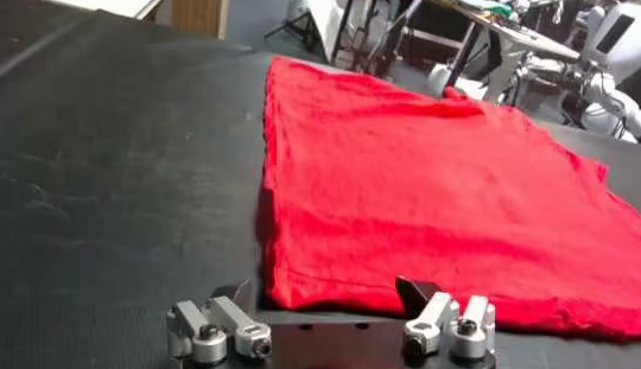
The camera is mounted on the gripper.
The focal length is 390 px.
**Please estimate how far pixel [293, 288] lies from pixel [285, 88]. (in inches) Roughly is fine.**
around 13 inches

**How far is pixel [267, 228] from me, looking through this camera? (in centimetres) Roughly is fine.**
around 30 centimetres

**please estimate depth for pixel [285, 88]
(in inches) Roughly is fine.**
around 20 inches

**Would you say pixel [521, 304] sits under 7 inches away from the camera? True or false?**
false

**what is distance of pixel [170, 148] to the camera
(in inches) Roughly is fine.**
around 14 inches

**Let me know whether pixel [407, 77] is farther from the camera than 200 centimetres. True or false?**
true

